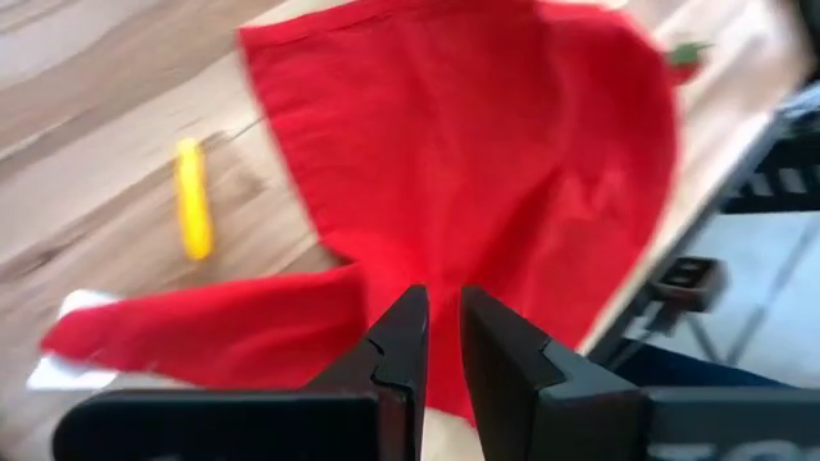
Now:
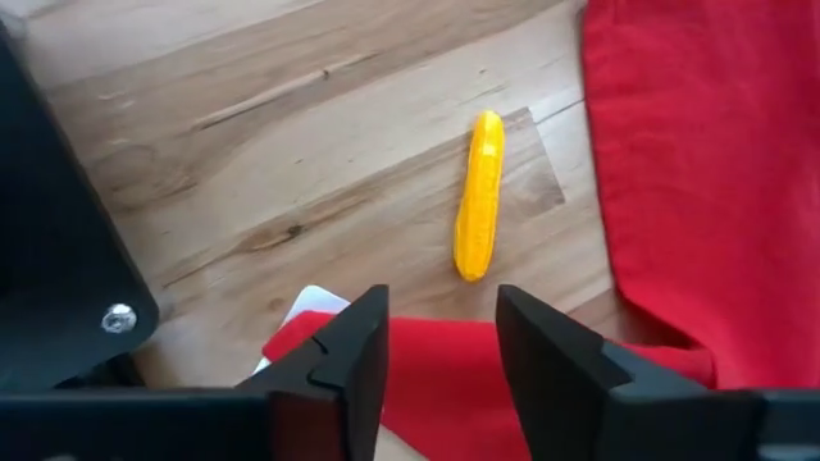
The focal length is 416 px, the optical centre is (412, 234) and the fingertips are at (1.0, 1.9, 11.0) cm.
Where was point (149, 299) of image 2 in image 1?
out of view
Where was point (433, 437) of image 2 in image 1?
[200, 370]
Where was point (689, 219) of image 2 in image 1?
[359, 183]
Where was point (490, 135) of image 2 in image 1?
[188, 157]
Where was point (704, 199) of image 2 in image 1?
[364, 168]
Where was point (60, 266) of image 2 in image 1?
out of view
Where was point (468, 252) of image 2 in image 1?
[191, 241]
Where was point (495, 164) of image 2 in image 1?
[197, 176]
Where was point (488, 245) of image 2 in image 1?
[208, 234]
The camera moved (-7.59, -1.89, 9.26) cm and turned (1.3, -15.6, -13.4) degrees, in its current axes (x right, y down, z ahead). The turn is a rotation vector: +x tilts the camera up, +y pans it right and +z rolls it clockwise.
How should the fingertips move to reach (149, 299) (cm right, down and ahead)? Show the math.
Match in image 1: out of view, so can't triangulate
Depth ≈ 13.3 cm
Right of the camera = (x − centre x) × depth / focal length = (149 − 412) × 13.3 / 416 = -8.4 cm
Down from the camera = (y − centre y) × depth / focal length = (299 − 234) × 13.3 / 416 = 2.1 cm
Offset = (right, down, depth) − fingertips = (-8.4, 2.1, 13.3) − (1.0, 1.9, 11.0) = (-9.4, 0.2, 2.3) cm
Would the fingertips close on that exact spot? no
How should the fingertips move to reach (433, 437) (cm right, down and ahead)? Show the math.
Match in image 1: (200, 370)
Lens distortion: small
Corrected for the turn = (200, 370) rotated by (-1.3, 15.6, 13.4) degrees = (303, 331)
Parallax in x = 303 − 433 = -130 px
Pixels from centre = 303 − 412 = -109 px
Depth = (focal length × move right − pixels from centre × move ahead) / parallax = (416 × (-7.59) − (-109) × 9.26) / (-130) = (-3157.44 − (-1009.34)) / (-130) = -2148.1 / (-130) = 16.5 cm
Right of the camera = (x − centre x) × depth / focal length = (433 − 412) × 16.5 / 416 = 0.8 cm
Down from the camera = (y − centre y) × depth / focal length = (437 − 234) × 16.5 / 416 = 8.1 cm
Offset = (right, down, depth) − fingertips = (0.8, 8.1, 16.5) − (1.0, 1.9, 11.0) = (-0.2, 6.2, 5.5) cm
Would the fingertips close on that exact spot? no
